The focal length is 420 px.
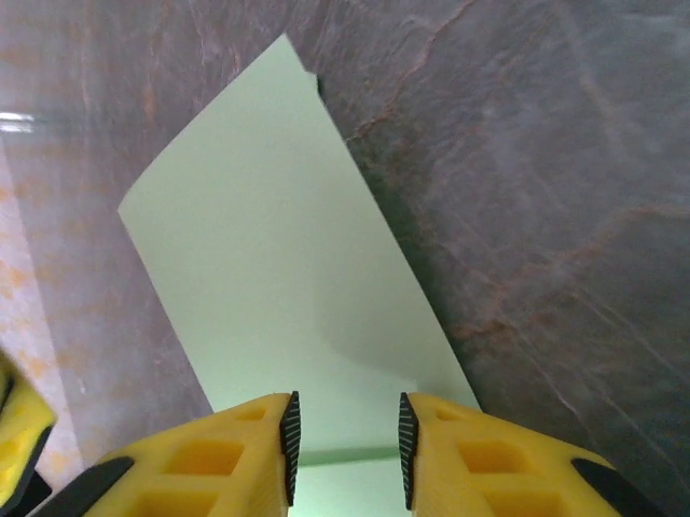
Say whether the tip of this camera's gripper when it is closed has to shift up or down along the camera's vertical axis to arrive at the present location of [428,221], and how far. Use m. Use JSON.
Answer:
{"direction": "up", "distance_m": 0.043}

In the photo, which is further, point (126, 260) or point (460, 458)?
point (126, 260)

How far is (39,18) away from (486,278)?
1.376 ft

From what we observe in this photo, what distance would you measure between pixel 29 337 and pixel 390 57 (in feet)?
2.433

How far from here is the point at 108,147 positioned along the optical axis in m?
0.259

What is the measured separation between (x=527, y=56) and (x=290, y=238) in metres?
0.073

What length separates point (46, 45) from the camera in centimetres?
33.2

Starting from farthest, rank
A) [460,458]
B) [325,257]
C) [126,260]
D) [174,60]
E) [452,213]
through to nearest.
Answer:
1. [126,260]
2. [174,60]
3. [325,257]
4. [452,213]
5. [460,458]

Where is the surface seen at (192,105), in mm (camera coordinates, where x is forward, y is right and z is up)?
(169, -63, 61)

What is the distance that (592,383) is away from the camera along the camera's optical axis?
7.6 cm

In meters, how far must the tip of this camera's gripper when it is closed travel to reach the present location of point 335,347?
0.025

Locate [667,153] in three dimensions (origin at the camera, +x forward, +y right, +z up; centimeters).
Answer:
(6.3, 4.8, 1.5)

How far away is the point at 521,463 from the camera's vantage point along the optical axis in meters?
0.066

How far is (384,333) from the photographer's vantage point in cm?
10.7

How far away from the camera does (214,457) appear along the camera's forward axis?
0.240 feet

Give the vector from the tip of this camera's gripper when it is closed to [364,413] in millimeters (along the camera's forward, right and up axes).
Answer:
(21, 4, -8)

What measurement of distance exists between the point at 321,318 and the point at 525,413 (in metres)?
0.056

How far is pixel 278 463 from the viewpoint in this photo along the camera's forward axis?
72 millimetres

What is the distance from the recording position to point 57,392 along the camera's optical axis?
0.619 m

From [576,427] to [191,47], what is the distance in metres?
0.175

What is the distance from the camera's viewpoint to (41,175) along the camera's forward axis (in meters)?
0.445

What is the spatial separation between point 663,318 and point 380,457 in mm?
77

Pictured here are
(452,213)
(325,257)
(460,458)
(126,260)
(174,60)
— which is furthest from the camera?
(126,260)

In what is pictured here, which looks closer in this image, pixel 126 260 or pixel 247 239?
pixel 247 239

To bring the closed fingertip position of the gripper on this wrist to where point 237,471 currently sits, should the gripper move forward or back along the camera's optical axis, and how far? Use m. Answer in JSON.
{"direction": "back", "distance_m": 0.032}

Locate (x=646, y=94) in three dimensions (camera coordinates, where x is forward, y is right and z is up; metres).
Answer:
(0.063, 0.045, 0.024)

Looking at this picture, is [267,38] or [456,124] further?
[267,38]
